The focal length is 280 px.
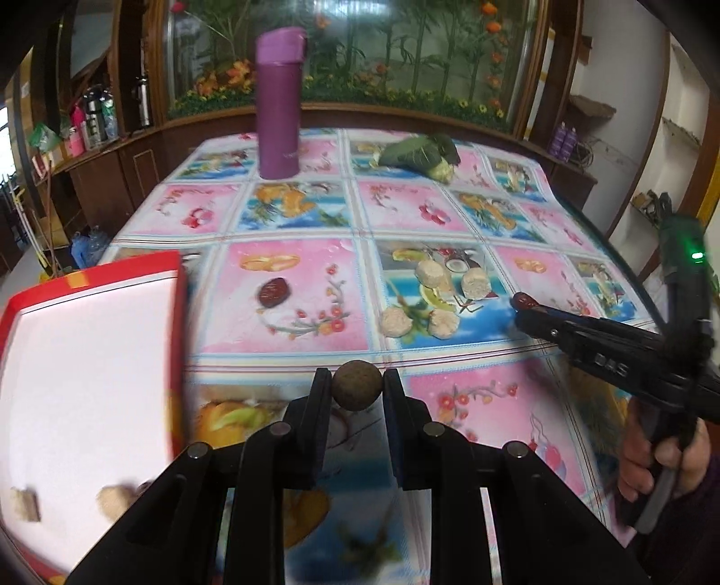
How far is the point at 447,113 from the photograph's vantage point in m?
1.06

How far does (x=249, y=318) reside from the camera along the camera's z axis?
200 millimetres

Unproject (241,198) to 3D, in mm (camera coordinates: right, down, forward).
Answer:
(-149, -137, 318)

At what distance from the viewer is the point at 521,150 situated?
1085mm

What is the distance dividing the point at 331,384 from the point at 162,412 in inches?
4.58

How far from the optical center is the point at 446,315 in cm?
20.4

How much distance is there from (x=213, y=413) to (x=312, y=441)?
11.2 centimetres

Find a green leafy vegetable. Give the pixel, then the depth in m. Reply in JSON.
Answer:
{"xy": [419, 153], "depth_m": 0.395}

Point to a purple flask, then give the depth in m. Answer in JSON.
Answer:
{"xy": [279, 104], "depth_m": 0.280}

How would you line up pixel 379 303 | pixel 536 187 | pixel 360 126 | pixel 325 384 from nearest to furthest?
1. pixel 325 384
2. pixel 379 303
3. pixel 536 187
4. pixel 360 126

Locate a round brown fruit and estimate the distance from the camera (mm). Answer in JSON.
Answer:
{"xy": [358, 392], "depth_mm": 121}

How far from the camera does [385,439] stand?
0.15 meters

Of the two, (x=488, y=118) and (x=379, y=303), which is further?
(x=488, y=118)

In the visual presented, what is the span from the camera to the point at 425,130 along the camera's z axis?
1066 mm

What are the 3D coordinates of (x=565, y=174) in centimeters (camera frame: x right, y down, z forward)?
(113.5, -70.5, 106.4)

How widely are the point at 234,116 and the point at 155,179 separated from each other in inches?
20.51

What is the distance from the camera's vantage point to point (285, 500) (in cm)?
12.0

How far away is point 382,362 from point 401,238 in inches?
5.86

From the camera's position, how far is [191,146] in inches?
38.68

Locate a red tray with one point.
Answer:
[90, 275]

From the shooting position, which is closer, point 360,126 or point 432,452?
point 432,452
